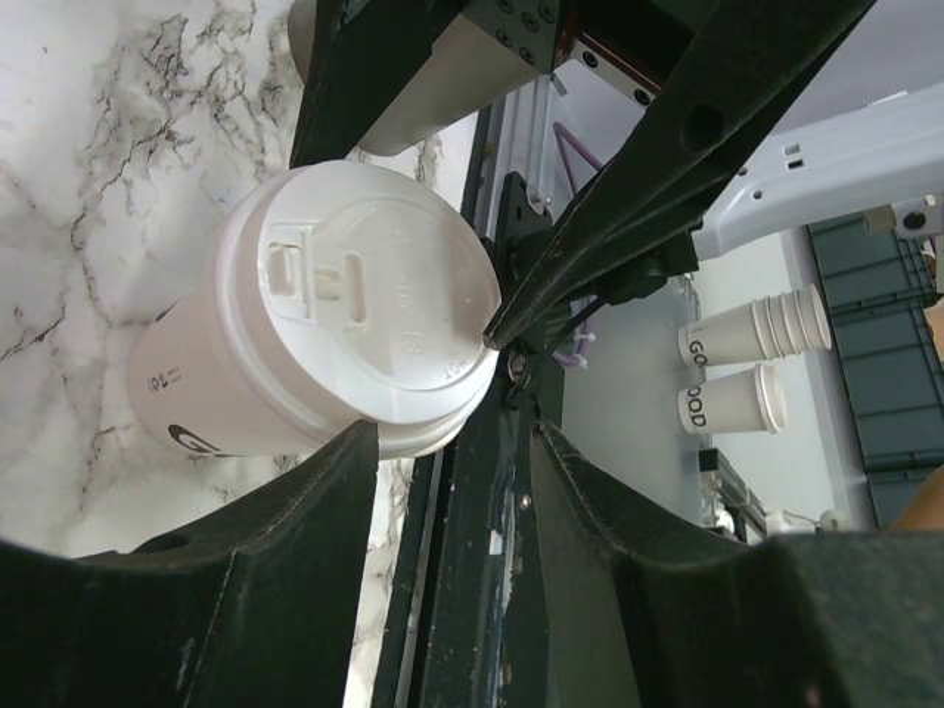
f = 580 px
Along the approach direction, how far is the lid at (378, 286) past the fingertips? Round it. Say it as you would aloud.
Four centimetres
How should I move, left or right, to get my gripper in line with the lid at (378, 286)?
Left
